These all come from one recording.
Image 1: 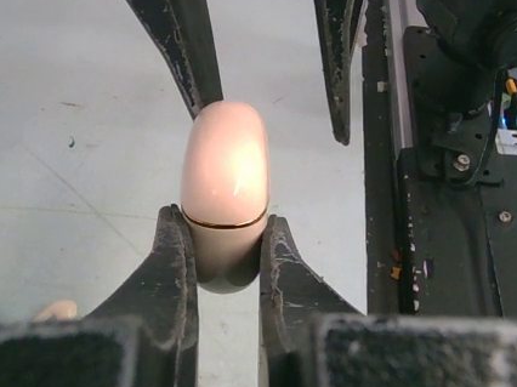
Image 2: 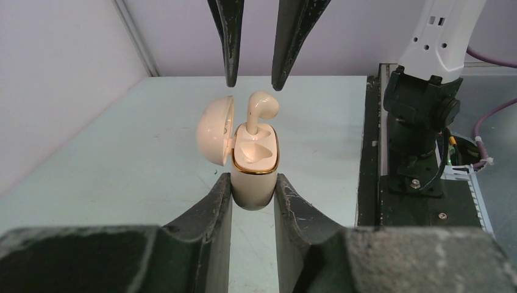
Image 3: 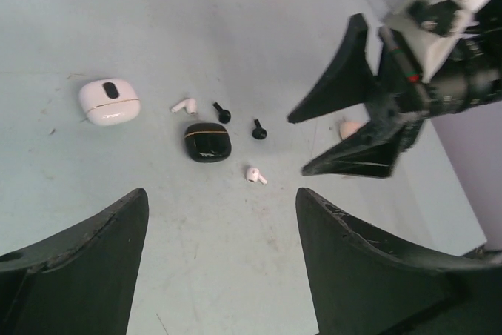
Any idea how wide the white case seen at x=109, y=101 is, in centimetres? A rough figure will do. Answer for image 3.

~5 centimetres.

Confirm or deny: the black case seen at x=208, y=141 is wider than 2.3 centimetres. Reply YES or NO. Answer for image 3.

YES.

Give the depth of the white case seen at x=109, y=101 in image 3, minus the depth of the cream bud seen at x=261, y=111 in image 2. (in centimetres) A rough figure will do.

15 centimetres.

